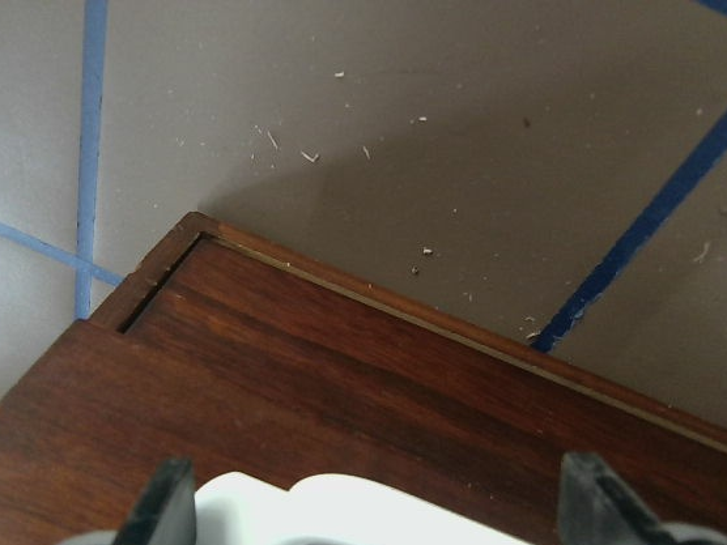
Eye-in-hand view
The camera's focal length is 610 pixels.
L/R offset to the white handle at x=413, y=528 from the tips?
0.8 cm to the right.
